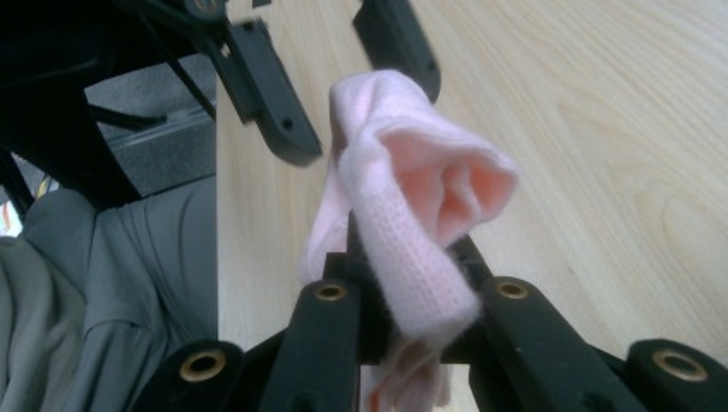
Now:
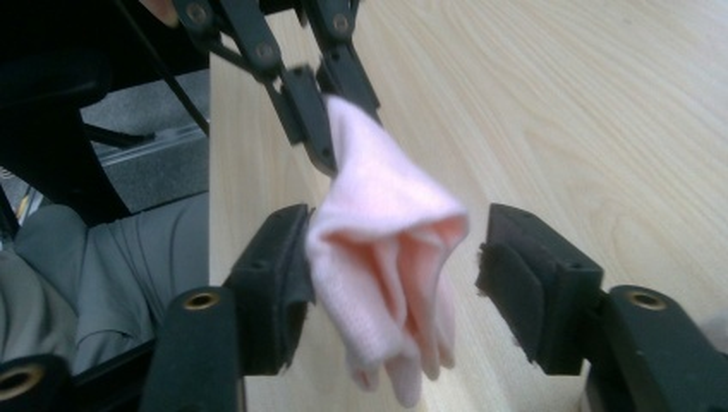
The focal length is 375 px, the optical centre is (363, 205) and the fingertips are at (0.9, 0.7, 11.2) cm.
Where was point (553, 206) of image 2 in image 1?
[592, 188]
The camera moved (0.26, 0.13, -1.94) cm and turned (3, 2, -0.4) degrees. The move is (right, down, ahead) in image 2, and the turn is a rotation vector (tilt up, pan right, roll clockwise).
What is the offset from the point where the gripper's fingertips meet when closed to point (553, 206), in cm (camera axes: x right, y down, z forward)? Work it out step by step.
Match in image 1: (592, 188)
Lens distortion: small
Corrected for the turn = (592, 188) rotated by (-3, -2, 0.4) degrees = (574, 209)
Shift in x = 574 − 553 = 21 px
Pixels from centre = 574 − 363 = 211 px
Depth = (focal length × move right − pixels from centre × move ahead) / shift = (375 × 0.26 − 211 × (-1.94)) / 21 = (97.5 − (-409.34)) / 21 = 506.84 / 21 = 24.1 cm
Right of the camera = (x − centre x) × depth / focal length = (553 − 363) × 24.1 / 375 = 12.2 cm
Down from the camera = (y − centre y) × depth / focal length = (206 − 205) × 24.1 / 375 = 0.1 cm
From the fingertips = (right, down, depth) − fingertips = (12.2, 0.1, 24.1) − (0.9, 0.7, 11.2) = (11.3, -0.6, 12.9) cm
Would the fingertips close on that exact spot? no
